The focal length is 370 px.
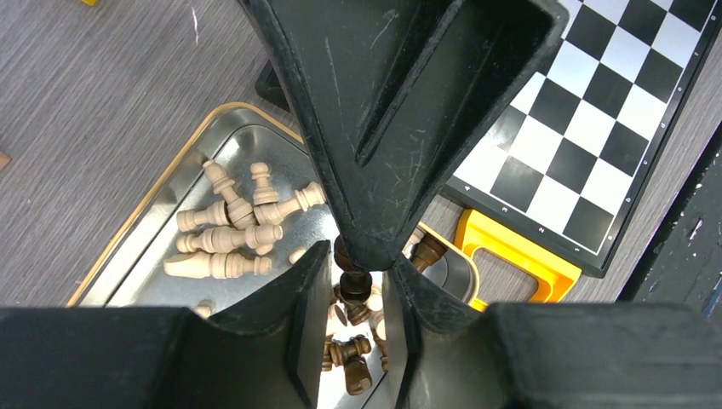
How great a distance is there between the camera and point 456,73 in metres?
0.089

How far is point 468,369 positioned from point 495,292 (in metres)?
0.253

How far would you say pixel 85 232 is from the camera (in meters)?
0.240

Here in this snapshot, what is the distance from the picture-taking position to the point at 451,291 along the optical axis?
0.250 m

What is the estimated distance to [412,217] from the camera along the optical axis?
104 millimetres

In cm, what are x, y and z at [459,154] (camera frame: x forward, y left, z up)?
(9.5, -2.6, 1.3)

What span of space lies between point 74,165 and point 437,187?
0.827ft

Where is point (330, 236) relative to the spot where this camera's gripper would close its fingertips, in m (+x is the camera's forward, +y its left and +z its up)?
(0.108, 0.018, -0.003)

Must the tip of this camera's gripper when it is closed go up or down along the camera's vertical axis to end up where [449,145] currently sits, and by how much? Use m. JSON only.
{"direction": "up", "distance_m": 0.034}

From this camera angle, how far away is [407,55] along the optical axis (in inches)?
3.34

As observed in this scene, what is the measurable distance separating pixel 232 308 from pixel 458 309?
50 mm

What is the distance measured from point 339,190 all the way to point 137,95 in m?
0.220

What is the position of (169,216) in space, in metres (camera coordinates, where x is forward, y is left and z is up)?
(0.243, 0.126, -0.008)

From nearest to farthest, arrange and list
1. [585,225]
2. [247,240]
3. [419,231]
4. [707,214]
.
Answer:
[247,240], [419,231], [585,225], [707,214]

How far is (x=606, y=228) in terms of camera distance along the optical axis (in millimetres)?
270

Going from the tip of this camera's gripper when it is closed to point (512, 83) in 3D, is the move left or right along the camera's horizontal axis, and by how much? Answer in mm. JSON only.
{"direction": "right", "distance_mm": 38}

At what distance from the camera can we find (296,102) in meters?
0.082

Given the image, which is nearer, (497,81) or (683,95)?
(497,81)

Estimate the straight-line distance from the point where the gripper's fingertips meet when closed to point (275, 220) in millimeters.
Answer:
103

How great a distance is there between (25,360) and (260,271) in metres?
0.212

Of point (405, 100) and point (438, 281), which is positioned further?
point (438, 281)

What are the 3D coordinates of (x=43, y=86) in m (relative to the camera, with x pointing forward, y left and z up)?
(0.238, 0.207, 0.078)

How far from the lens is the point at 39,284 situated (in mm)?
236

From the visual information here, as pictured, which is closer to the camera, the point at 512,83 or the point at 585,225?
the point at 512,83

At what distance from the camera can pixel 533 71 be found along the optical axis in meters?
0.082

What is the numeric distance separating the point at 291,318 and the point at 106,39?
265mm

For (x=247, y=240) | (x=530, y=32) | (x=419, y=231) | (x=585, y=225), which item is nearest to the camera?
(x=530, y=32)
